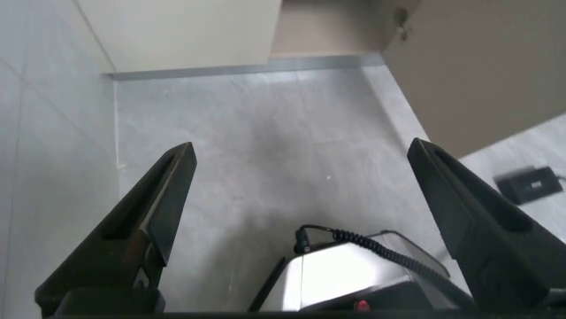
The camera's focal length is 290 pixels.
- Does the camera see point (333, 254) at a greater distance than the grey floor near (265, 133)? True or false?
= False
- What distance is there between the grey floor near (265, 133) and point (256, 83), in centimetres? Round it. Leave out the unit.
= 17
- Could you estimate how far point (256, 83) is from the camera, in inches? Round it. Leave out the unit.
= 36
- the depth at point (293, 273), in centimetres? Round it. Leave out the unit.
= 53
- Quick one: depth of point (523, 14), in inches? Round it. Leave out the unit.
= 21
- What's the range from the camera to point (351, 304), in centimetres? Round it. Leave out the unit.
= 53
